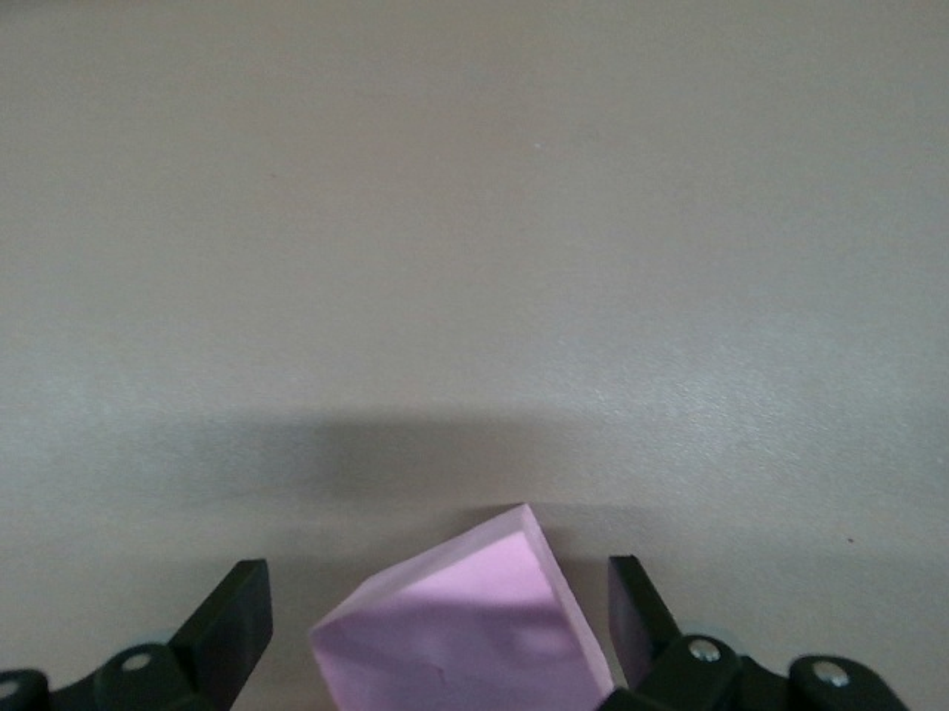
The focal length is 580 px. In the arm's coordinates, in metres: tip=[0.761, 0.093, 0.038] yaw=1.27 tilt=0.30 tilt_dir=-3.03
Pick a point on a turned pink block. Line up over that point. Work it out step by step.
Turned pink block: at (461, 639)
Spot straight below the gripper: (440, 566)
Offset right in the picture ≈ 0.009 m
Offset up in the picture ≈ -0.015 m
Picture right, in the arm's axes = (cos(yaw), sin(yaw)) = (cos(1.27), sin(1.27)) = (0.296, 0.955)
Picture up, in the arm's axes = (-sin(yaw), cos(yaw)) = (-0.955, 0.296)
Move = offset right · picture right + offset up · picture up = 0.009 · (0.296, 0.955) + (-0.015) · (-0.955, 0.296) = (0.017, 0.004) m
New position = tip + move = (0.761, 0.093) + (0.017, 0.004) = (0.778, 0.097) m
Distance to move = √(0.017² + 0.004²) = 0.017 m
Lined up before the move (within 0.02 m)? 0.017 < 0.02, so yes
